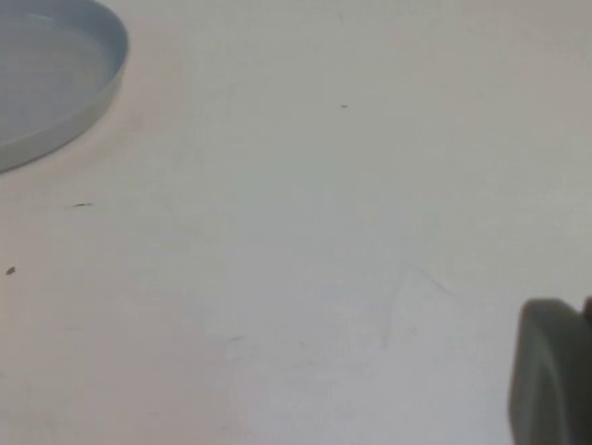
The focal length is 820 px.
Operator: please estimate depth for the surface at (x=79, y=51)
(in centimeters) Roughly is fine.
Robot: 49
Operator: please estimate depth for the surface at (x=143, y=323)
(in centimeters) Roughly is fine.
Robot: 32
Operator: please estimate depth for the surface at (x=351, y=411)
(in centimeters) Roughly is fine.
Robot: 29
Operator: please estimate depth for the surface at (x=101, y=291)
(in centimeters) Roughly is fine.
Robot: 34
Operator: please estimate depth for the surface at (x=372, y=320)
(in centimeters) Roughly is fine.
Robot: 32
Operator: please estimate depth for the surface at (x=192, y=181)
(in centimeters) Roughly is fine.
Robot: 40
